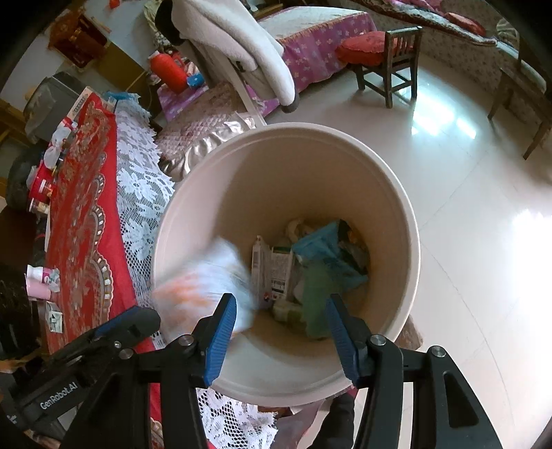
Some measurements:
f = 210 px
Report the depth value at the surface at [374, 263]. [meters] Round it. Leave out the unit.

0.30

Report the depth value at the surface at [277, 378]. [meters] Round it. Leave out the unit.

0.17

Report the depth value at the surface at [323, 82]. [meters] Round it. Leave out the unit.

1.10

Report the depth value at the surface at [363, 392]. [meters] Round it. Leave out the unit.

0.64

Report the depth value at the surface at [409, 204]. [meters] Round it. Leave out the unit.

0.13

